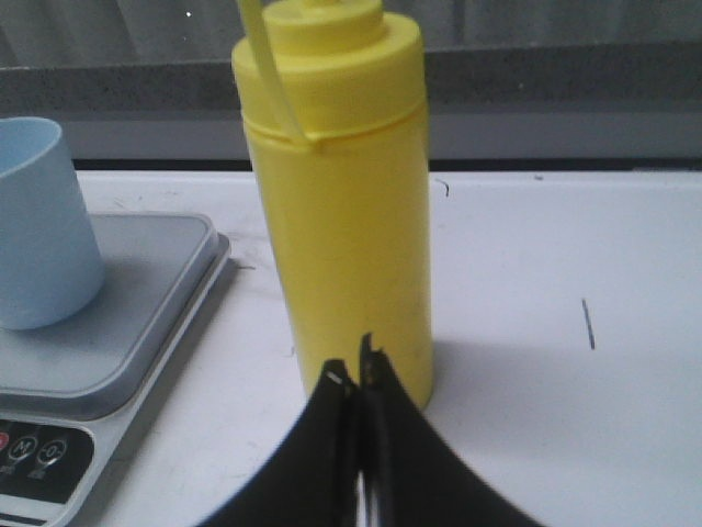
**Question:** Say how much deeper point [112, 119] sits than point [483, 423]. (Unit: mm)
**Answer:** 222

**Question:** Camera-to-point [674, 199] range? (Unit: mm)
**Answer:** 370

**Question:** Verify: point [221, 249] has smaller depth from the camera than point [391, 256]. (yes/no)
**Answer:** No

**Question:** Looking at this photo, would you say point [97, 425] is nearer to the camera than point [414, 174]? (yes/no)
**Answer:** No

